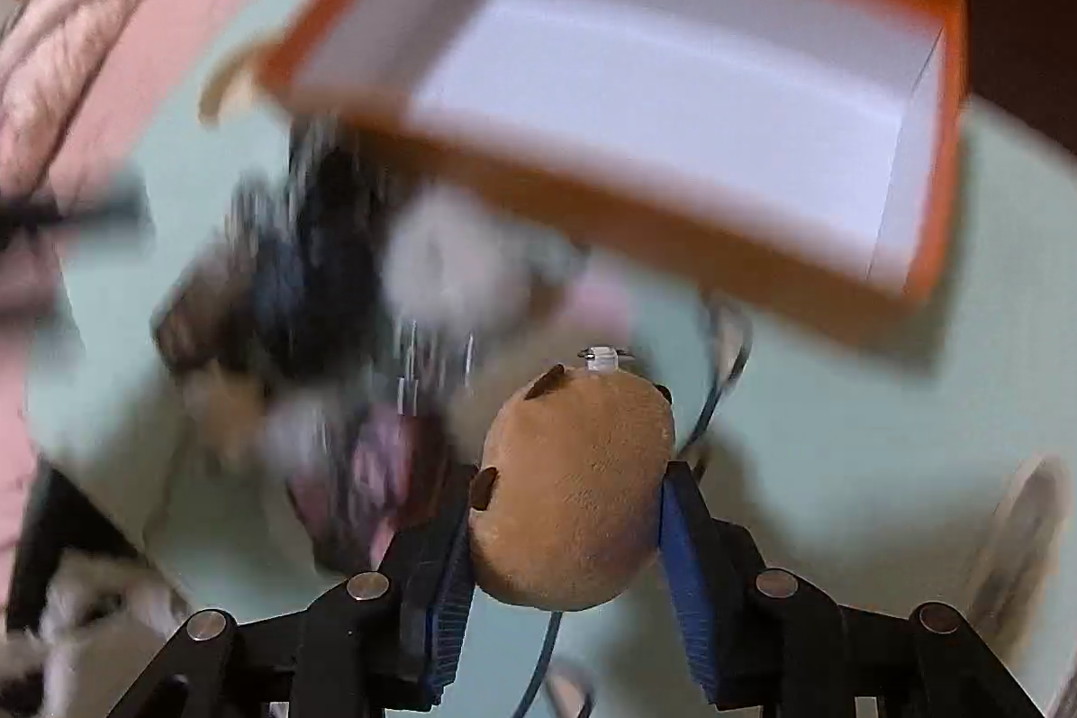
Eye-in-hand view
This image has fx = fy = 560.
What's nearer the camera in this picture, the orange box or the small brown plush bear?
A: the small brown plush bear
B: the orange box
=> A
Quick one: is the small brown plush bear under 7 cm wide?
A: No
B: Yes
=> B
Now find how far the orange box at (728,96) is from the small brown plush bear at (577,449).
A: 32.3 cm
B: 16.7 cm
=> B
